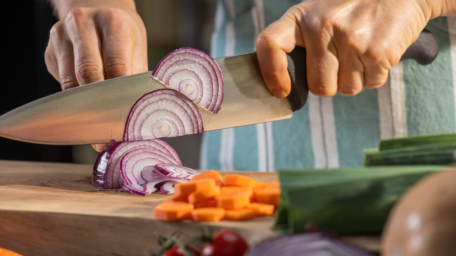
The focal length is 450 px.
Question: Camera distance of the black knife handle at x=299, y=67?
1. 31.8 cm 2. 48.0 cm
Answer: 1

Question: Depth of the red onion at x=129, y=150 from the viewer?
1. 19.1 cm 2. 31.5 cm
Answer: 2

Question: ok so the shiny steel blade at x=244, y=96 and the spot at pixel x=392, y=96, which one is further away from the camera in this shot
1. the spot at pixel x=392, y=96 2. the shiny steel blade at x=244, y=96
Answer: 1

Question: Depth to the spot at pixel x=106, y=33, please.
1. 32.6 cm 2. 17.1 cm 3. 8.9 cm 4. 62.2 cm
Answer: 1

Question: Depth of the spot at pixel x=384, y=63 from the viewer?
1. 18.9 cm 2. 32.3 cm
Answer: 2

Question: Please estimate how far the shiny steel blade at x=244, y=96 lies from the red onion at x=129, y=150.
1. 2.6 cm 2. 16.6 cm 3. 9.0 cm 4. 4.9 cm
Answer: 3

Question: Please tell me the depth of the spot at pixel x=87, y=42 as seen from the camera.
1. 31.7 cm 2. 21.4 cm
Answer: 1

